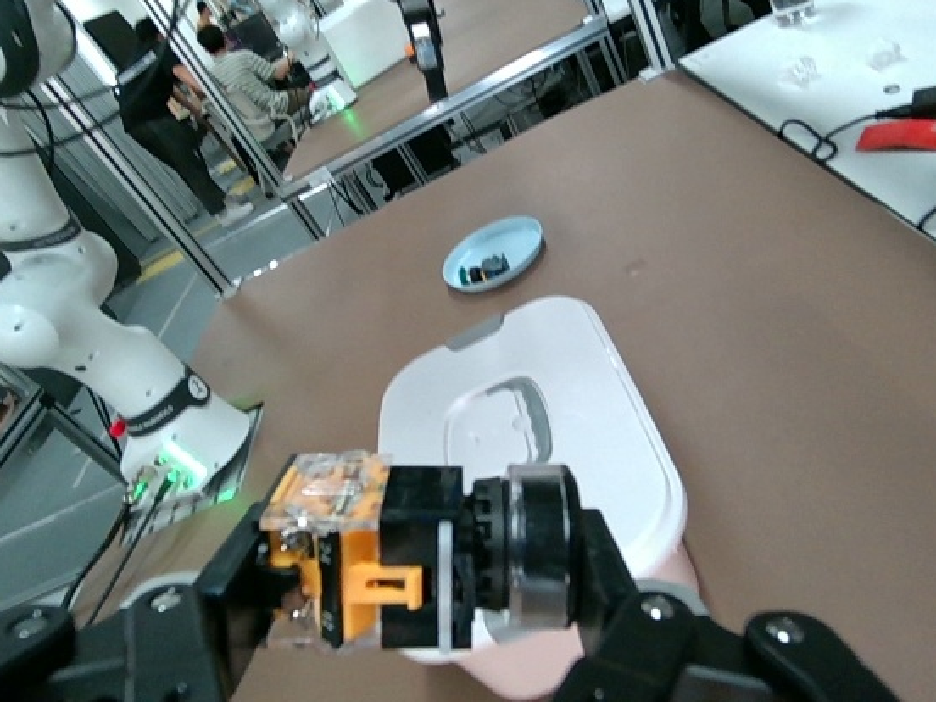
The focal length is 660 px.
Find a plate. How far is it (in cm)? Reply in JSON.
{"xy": [514, 236], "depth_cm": 111.9}
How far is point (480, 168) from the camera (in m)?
1.477
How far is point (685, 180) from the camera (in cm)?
103.8
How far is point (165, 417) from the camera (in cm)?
92.0
